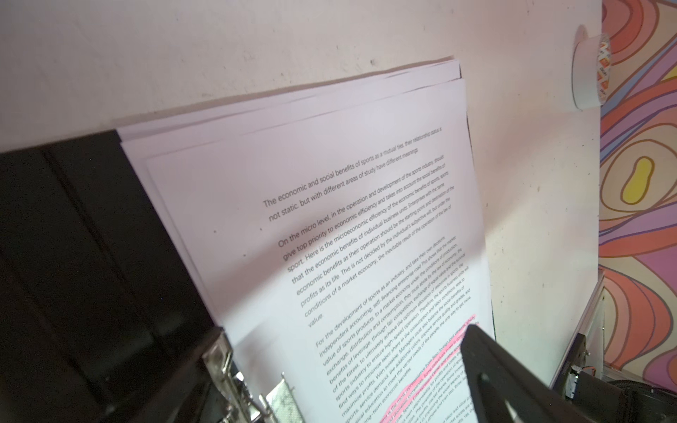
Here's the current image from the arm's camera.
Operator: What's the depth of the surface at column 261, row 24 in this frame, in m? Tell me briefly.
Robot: The depth of the surface at column 261, row 24 is 0.104m.
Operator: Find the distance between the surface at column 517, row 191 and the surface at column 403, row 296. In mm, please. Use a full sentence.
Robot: Taking depth into account, the surface at column 517, row 191 and the surface at column 403, row 296 are 196mm apart.
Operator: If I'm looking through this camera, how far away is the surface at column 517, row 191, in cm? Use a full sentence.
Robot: The camera is separated from the surface at column 517, row 191 by 26.4cm.
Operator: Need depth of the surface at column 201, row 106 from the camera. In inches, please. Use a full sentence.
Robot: The surface at column 201, row 106 is at a depth of 3.7in.
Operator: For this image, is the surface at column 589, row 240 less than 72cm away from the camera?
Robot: yes
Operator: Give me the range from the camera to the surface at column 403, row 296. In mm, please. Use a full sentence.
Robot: Seen from the camera, the surface at column 403, row 296 lies at a depth of 168mm.
